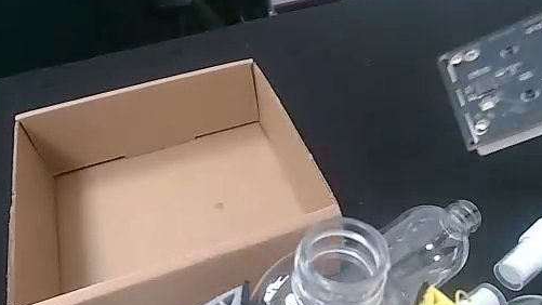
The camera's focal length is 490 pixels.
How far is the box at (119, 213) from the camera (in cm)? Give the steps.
Actual size ≈ 16.6 cm
Opposite edges: (9, 253), (305, 147)
Size in pixels = √((305 - 9)² + (253 - 147)²) = 314 px
Distance = focal length · actual size / size in pixels = 490 · 16.6 / 314 = 25.9 cm
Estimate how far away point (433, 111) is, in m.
0.371
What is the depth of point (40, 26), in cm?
59.3
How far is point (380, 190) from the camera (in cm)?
32.4
